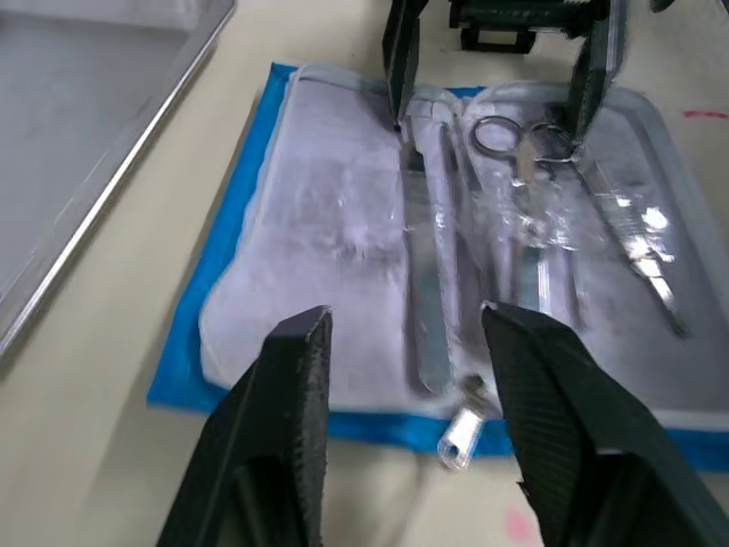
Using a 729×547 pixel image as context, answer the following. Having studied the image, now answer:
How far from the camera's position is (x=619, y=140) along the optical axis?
0.641ft

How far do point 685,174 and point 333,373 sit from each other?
0.164 meters

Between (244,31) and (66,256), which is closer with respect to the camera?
(66,256)

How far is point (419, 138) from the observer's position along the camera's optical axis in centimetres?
19.7

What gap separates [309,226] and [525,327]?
4.25 inches

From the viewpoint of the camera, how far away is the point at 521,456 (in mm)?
80

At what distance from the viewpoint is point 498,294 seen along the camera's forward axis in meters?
0.150

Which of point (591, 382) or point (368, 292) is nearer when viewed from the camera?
point (591, 382)

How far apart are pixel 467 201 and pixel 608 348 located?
7.2 centimetres

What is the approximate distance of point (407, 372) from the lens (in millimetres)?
136

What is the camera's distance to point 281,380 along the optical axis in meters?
0.067

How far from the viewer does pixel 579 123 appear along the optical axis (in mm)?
180

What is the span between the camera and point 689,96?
0.212 m

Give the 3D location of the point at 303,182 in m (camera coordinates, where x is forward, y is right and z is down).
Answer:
(0.185, -0.025, -0.036)

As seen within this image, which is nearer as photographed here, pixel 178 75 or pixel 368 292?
pixel 368 292

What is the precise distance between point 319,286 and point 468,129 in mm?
101

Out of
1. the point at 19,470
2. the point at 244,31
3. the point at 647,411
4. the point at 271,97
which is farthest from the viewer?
the point at 244,31

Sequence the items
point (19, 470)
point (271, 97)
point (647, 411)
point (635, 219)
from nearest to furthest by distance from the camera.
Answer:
point (647, 411), point (19, 470), point (635, 219), point (271, 97)

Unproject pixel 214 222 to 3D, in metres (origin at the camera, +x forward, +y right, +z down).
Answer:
(0.169, -0.057, -0.018)

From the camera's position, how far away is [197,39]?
0.790 feet

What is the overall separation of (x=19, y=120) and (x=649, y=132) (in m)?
0.306

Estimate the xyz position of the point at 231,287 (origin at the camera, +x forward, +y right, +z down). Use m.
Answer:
(0.154, -0.046, 0.005)

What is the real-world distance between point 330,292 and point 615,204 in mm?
115
